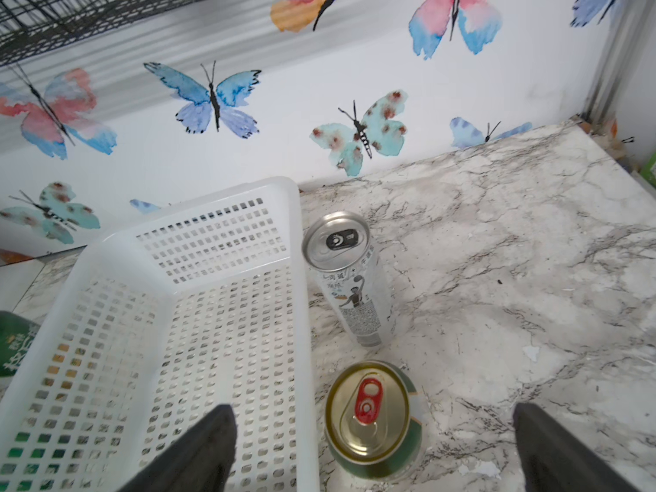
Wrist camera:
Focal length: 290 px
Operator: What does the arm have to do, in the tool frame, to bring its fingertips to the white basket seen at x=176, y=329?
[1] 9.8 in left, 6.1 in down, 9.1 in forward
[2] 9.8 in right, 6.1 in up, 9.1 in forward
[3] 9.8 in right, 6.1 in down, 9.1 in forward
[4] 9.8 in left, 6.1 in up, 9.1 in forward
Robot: 1
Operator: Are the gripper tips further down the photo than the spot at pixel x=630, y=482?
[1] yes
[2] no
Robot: 2
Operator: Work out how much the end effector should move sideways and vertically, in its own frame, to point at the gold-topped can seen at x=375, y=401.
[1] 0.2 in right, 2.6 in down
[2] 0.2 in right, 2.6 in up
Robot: 1
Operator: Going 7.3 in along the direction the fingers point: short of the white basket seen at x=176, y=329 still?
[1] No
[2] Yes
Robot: 2
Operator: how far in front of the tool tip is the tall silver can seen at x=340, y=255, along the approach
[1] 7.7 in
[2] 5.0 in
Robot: 2
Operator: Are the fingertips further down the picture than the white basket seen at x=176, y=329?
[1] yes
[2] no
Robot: 1
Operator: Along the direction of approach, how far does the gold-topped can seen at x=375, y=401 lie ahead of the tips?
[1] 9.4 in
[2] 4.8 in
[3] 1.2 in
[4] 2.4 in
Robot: 4
